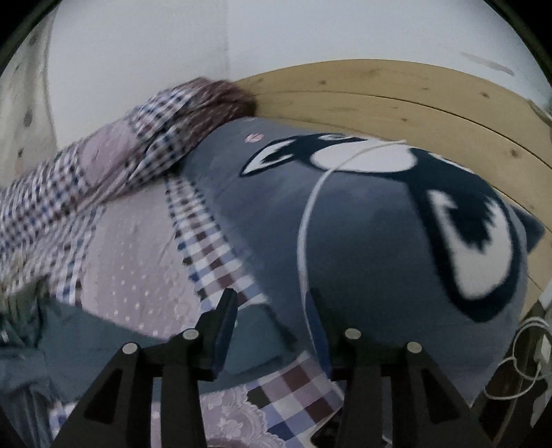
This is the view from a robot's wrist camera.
**distance from camera to the spot at column 259, row 130 (centimeters)?**
It's roughly 53.5 cm from the lens.

**Depth to the spot at column 108, row 202, please. Report lengths in centimeters.**
I'd say 58.8 cm.

**Going by depth from the camera, is the spot at column 131, row 225 the nearer one relative to the spot at column 270, row 384? Answer yes or no.**
no

